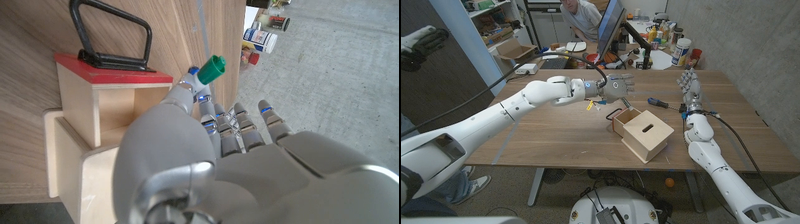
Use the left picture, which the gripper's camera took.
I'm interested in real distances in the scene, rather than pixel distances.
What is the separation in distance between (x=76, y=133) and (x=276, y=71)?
3.891 ft

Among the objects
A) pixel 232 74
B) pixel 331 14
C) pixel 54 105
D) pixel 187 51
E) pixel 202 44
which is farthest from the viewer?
pixel 331 14

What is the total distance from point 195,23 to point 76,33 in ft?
0.82

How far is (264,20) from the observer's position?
1035 millimetres

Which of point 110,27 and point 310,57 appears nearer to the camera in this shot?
point 110,27

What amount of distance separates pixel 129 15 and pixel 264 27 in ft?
3.85

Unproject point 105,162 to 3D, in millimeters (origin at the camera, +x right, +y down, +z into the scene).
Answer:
(-113, 48, 165)

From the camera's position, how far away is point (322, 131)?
803 mm

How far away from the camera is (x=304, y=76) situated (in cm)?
98.3

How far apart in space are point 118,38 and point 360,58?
4.873 ft

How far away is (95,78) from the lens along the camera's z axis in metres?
0.13

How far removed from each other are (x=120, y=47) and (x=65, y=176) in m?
0.20

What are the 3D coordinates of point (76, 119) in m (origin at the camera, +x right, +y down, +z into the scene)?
(-0.155, 0.001, 0.172)

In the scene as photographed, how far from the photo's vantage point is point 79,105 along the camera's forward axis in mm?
159

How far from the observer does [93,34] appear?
190 millimetres

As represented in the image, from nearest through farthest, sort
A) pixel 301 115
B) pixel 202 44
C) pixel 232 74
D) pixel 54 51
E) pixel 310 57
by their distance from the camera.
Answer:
1. pixel 54 51
2. pixel 202 44
3. pixel 232 74
4. pixel 301 115
5. pixel 310 57

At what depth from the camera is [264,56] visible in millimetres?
1131

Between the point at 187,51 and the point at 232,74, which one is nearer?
the point at 187,51

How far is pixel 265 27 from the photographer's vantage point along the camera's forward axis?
1056 mm

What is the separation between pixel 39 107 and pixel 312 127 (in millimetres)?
1087

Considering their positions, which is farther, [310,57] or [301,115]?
[310,57]

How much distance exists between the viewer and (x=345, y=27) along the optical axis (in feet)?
3.65

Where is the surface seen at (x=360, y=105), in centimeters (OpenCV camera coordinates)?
(96.7, -7.4, 83.3)
